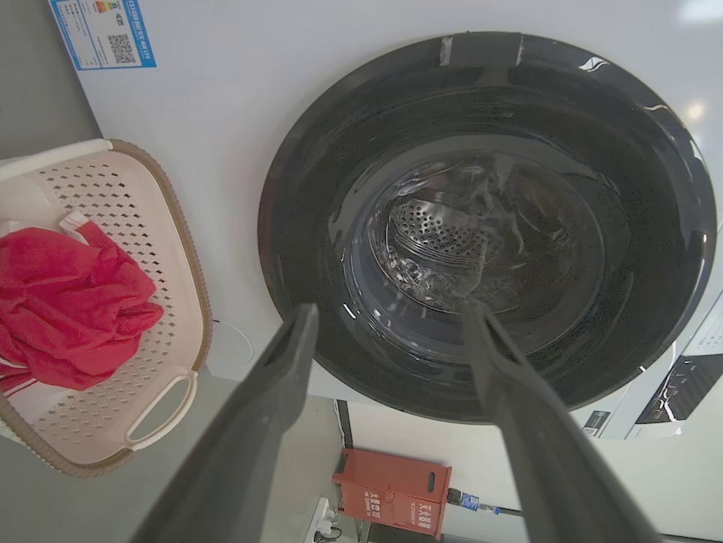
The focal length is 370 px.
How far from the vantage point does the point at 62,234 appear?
1.378 feet

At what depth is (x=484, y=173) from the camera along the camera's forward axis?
1.331 ft

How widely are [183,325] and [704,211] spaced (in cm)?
61.2

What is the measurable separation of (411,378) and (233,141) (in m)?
0.413

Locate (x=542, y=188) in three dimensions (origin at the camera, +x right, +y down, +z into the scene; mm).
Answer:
(199, -91, 391)

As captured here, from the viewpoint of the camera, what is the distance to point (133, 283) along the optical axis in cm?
47.6

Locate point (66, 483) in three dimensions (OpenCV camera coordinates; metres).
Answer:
(-0.388, 0.279, 0.490)

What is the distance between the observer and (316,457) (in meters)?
1.544

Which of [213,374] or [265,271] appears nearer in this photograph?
[265,271]

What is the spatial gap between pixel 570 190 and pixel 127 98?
0.509 metres

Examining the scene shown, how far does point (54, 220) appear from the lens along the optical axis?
45.1 centimetres

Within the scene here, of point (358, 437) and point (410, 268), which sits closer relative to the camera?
point (410, 268)

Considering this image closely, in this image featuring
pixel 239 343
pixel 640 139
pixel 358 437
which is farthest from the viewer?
pixel 358 437

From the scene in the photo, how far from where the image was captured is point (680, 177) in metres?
0.306

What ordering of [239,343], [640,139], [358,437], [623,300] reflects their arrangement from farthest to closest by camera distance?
[358,437] → [239,343] → [623,300] → [640,139]

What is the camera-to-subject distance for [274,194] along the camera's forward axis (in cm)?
42.0

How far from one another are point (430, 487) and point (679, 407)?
4.861 feet

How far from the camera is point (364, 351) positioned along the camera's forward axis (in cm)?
56.2

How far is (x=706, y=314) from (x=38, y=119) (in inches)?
32.03

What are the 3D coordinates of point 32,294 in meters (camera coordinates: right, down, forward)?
(-0.330, 0.023, 0.387)

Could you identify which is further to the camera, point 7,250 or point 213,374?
point 213,374

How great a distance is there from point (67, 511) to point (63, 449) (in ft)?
0.665

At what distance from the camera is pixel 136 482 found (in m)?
0.605
